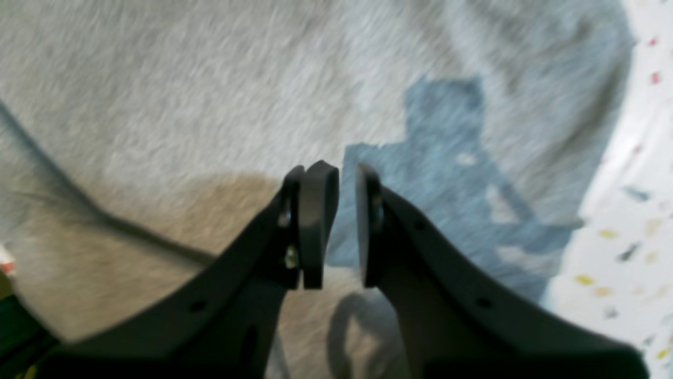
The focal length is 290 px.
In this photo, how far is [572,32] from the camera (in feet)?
0.50

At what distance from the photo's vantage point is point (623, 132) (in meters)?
0.15

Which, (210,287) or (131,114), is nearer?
(210,287)

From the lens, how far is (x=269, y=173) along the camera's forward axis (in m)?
0.18

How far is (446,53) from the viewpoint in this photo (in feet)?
0.54

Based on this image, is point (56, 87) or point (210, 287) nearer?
point (210, 287)

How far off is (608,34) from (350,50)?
13.9 cm

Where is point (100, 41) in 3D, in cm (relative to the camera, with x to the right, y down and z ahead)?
(-14.5, -9.0, 17.4)

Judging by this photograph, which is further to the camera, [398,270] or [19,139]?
[19,139]

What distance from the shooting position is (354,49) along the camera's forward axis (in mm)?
171

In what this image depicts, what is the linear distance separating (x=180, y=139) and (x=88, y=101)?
62mm

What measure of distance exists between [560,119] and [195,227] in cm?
22.2

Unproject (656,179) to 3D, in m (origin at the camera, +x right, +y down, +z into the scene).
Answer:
(0.179, -0.006, 0.158)

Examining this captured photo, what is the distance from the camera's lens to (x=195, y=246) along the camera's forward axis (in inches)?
7.26

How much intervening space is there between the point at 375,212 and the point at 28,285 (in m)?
0.24

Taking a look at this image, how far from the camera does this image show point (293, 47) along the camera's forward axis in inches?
6.81

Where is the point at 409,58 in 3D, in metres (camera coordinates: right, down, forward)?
(0.042, -0.076, 0.167)

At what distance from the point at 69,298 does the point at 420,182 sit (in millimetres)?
238

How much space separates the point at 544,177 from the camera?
0.521 ft

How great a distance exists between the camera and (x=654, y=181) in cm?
15.8

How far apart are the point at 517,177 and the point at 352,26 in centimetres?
12.8
